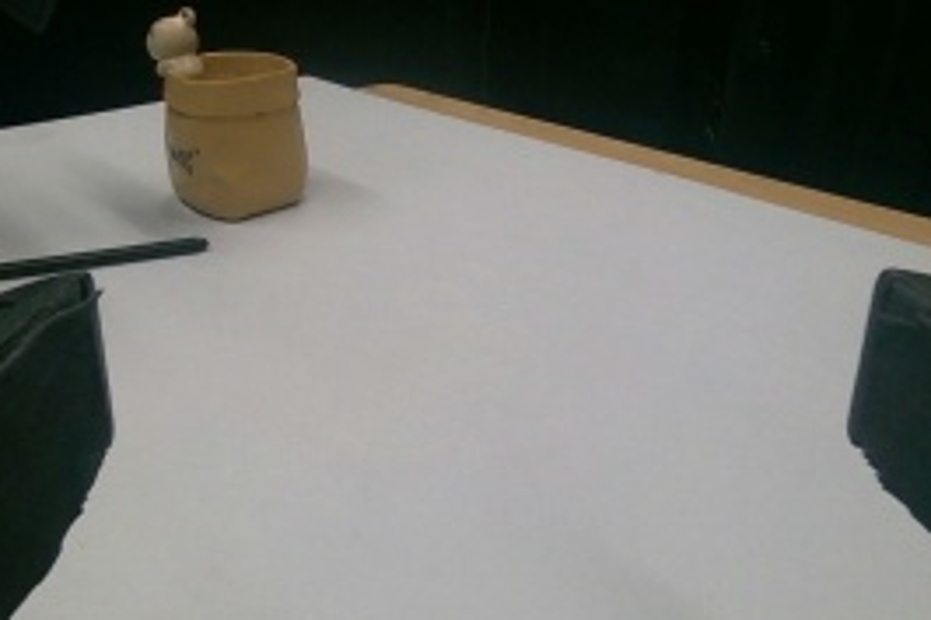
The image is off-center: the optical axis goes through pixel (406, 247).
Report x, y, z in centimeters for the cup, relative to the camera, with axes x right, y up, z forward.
(-8.8, 6.0, 39.2)
